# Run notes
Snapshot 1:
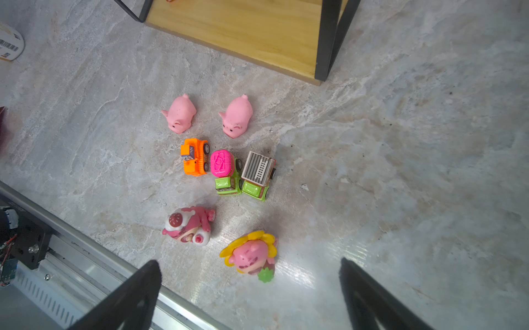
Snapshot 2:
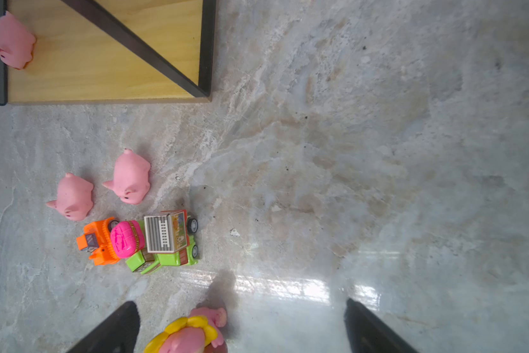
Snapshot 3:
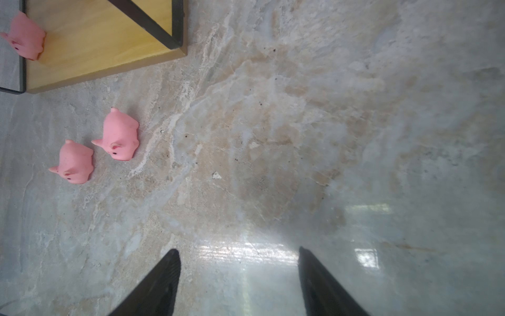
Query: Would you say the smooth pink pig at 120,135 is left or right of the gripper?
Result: left
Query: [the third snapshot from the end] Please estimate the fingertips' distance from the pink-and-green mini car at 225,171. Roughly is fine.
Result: approx. 5 inches
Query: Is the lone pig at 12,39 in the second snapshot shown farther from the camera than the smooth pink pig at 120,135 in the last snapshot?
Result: yep
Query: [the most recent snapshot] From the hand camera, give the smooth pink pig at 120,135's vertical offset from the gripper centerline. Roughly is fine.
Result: 1 inch up
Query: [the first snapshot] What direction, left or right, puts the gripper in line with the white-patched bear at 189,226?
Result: left
